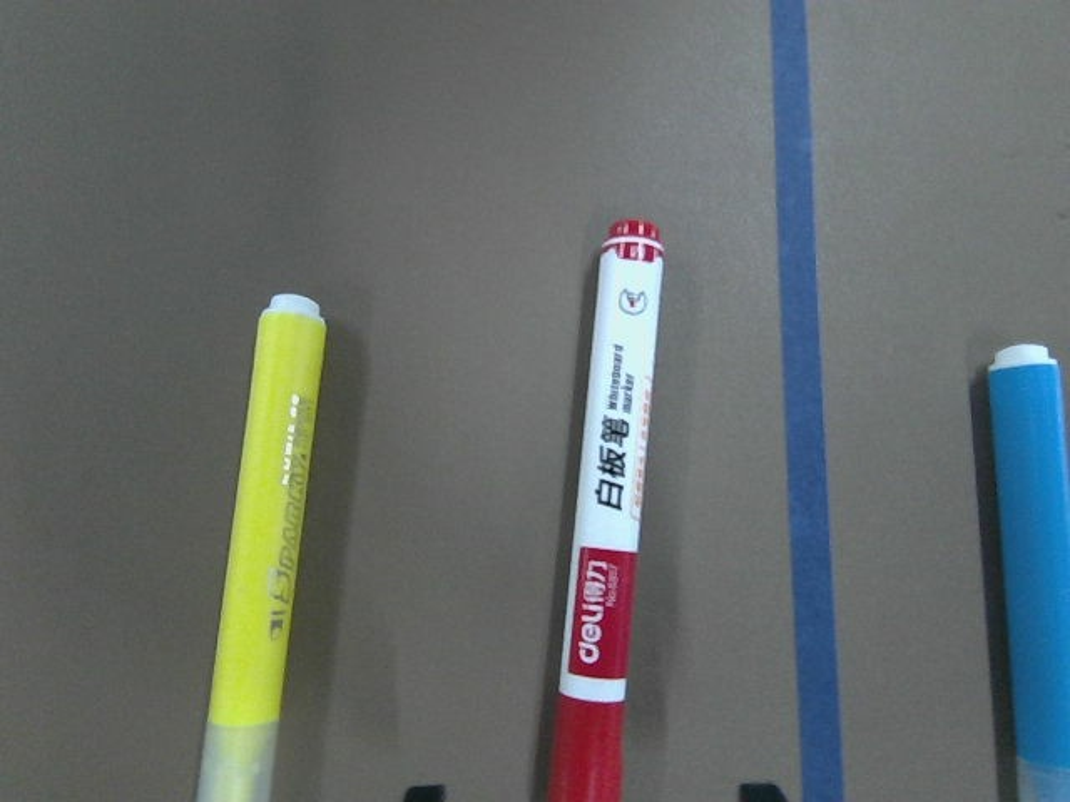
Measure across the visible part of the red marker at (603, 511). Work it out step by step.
Real size ≈ 1.4 cm
Edge pixels: (578, 509), (640, 514)
Apparent size = √((640 - 578)² + (514 - 509)²) = 62 px
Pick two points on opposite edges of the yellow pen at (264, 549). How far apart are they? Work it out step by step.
Real size ≈ 1.5 cm
Edge pixels: (229, 545), (297, 554)
Apparent size = √((297 - 229)² + (554 - 545)²) = 69 px
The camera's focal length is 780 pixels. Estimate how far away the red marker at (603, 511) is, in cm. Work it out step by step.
Depth = focal length · real size / apparent size = 780 · 1.4 / 62 = 17.6 cm
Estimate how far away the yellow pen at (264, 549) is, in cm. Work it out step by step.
Depth = focal length · real size / apparent size = 780 · 1.5 / 69 = 17.0 cm
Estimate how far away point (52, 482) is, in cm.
18.8
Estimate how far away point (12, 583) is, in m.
0.18
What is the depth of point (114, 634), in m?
0.18
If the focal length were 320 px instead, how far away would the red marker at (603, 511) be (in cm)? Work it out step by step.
Depth = focal length · real size / apparent size = 320 · 1.4 / 62 = 7.2 cm
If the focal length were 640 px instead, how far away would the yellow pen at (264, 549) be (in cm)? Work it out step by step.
Depth = focal length · real size / apparent size = 640 · 1.5 / 69 = 13.9 cm
